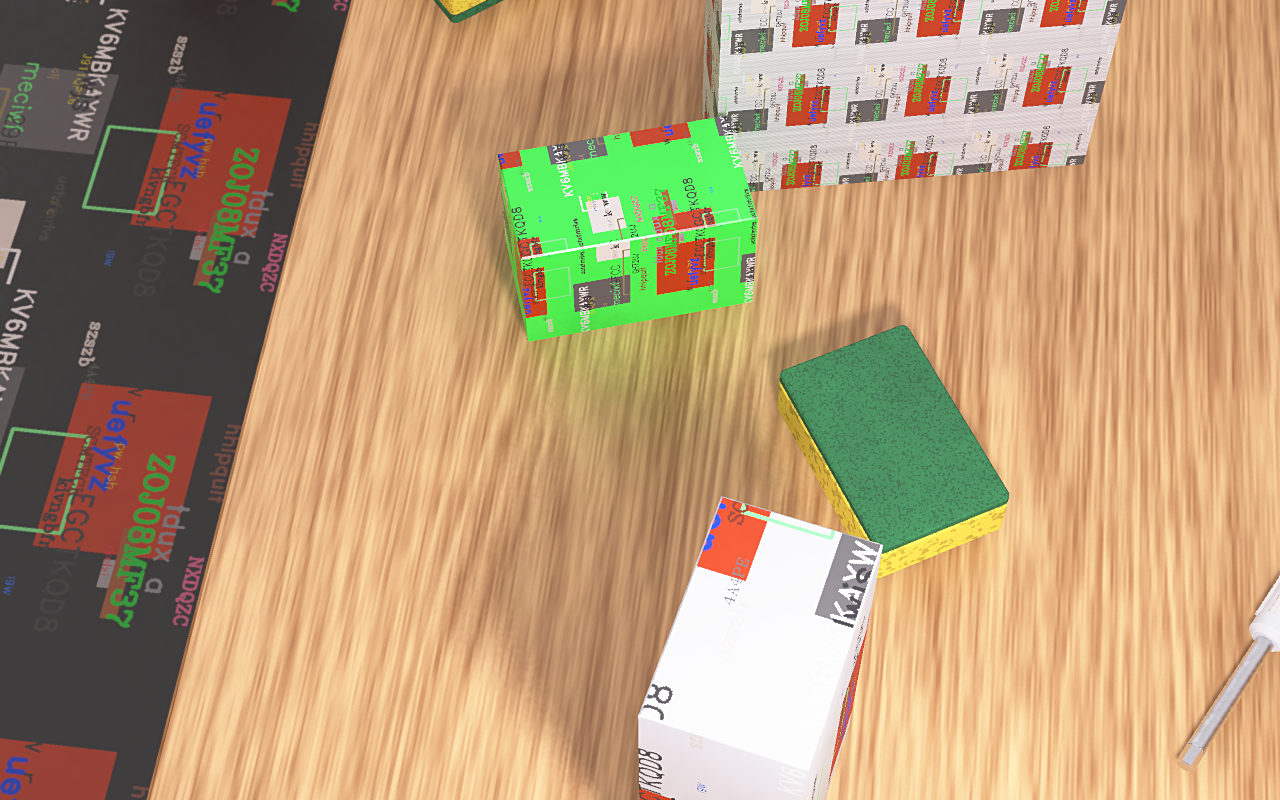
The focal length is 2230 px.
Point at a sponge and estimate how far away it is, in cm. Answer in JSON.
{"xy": [892, 449], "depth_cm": 105.2}
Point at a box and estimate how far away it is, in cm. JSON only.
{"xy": [759, 662], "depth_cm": 83.8}
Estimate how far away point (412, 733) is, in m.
1.012
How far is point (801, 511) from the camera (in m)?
1.071
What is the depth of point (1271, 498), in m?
1.074
